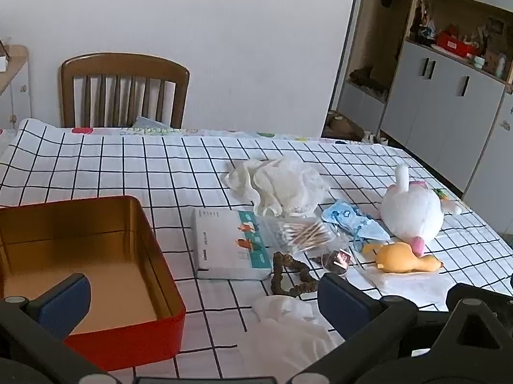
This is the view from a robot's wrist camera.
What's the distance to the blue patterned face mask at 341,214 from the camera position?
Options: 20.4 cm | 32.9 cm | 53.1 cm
53.1 cm
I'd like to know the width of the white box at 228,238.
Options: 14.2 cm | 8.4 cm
8.4 cm
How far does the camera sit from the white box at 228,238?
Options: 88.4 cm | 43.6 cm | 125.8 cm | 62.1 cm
43.6 cm
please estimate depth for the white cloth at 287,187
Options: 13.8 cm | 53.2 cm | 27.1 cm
53.2 cm
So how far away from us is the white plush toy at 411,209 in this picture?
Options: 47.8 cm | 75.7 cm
47.8 cm
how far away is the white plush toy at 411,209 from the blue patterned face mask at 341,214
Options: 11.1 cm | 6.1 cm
11.1 cm
